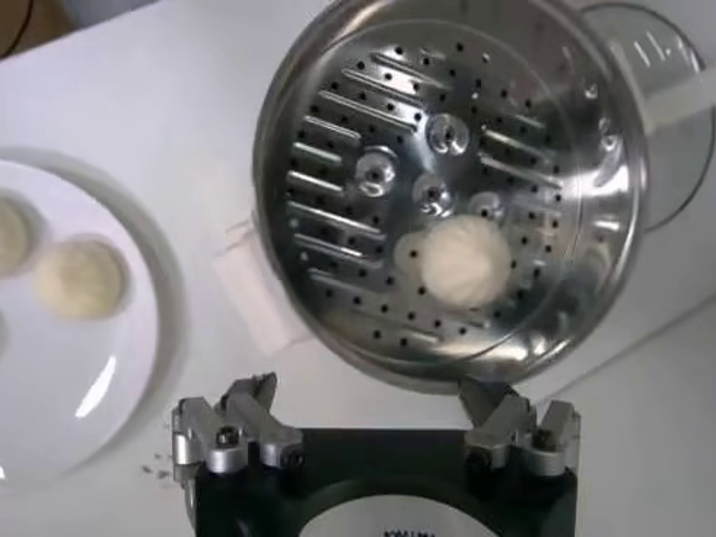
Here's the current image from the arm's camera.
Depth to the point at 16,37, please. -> From where the picture was taken, the point at 16,37 is about 1108 millimeters away.
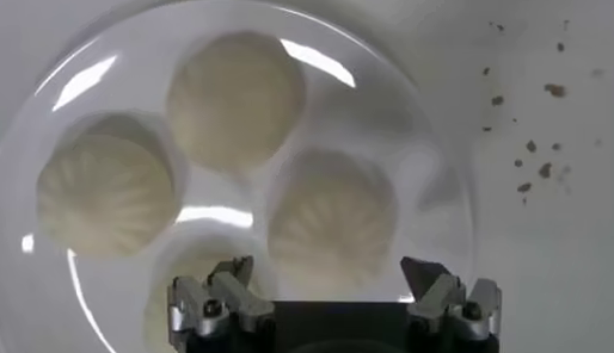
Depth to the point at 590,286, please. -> From where the picture was taken, the point at 590,286 is about 281 millimeters away.
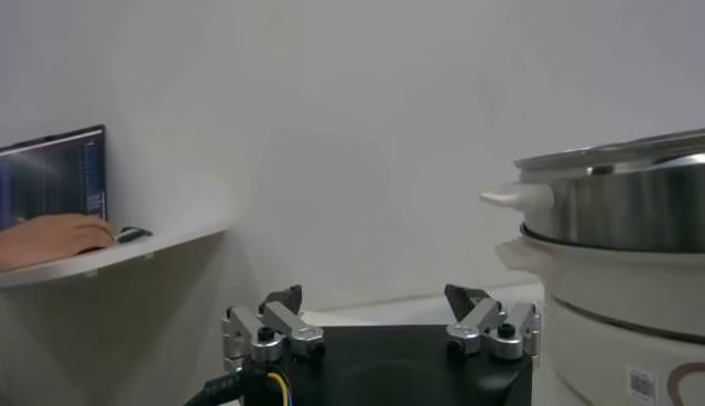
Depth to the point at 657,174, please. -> From where the picture was taken, the point at 657,174 is about 230 millimeters away.
